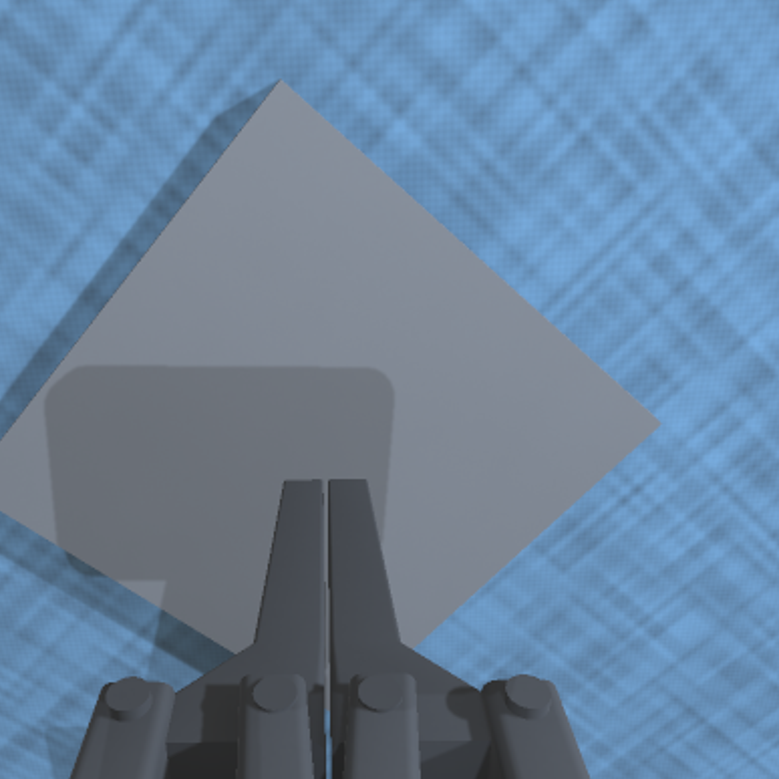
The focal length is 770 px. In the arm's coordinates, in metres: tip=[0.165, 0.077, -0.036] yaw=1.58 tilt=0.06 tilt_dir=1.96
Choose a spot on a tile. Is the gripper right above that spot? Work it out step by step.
Tile: at (306, 379)
Where the gripper would land: (315, 430)
Offset right in the image ~ -0.001 m
Offset up in the image ~ 0.012 m
Image right, in the arm's axes = (cos(yaw), sin(yaw)) = (cos(1.58), sin(1.58)) = (-0.009, 1.000)
Image up, in the arm's axes = (-sin(yaw), cos(yaw)) = (-1.000, -0.009)
Move = offset right * image right + offset up * image up = -0.001 * (-0.009, 1.000) + 0.012 * (-1.000, -0.009) = (-0.012, -0.001) m
Goal = tip + move = (0.165, 0.077) + (-0.012, -0.001) = (0.153, 0.076) m
Length of the move = sqrt((-0.012)**2 + (-0.001)**2) = 0.012 m
Lined up (within 0.02 m)? 0.012 < 0.02, so yes
